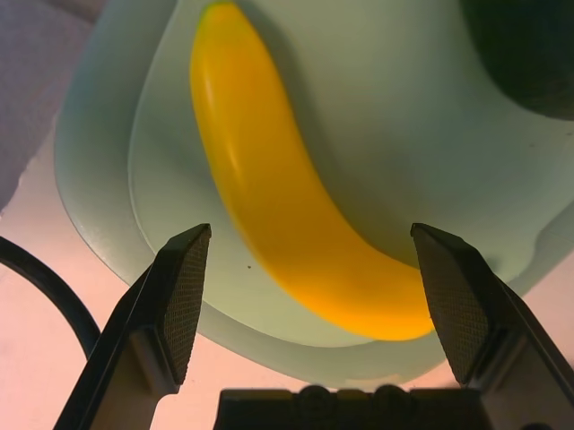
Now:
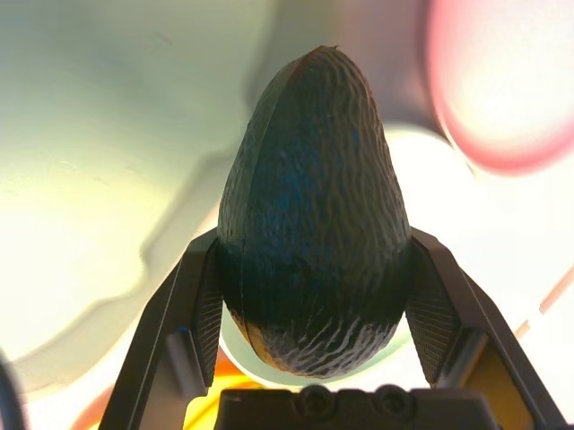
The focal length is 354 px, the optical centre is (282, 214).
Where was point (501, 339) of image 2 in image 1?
on the gripper
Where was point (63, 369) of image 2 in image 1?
[376, 375]
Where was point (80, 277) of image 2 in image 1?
hidden
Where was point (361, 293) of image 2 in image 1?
moved
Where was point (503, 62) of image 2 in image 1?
out of view
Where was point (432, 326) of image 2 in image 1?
on the gripper
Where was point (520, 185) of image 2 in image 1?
out of view
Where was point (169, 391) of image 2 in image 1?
on the gripper
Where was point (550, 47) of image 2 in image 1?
out of view
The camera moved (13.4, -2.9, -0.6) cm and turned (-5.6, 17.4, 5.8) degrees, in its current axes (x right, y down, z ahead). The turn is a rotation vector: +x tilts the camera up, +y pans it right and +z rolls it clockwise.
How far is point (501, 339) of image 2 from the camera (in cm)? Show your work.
In image 1: it moves with the camera, so can't triangulate
Estimated depth ≈ 7.5 cm
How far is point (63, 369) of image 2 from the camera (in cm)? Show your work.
In image 1: (376, 375)
Lens distortion: small
Corrected for the turn = (376, 375) rotated by (5.6, -17.4, -5.8) degrees = (278, 325)
Parallax in x = 278 - 63 = 215 px
Pixels from centre = 278 - 282 = -4 px
Depth = (focal length * move right - pixels from centre * move ahead) / parallax = (354 * 13.4 - (-4) * (-0.6)) / 215 = (4743.6 - 2.4) / 215 = 4741.2 / 215 = 22.1 cm
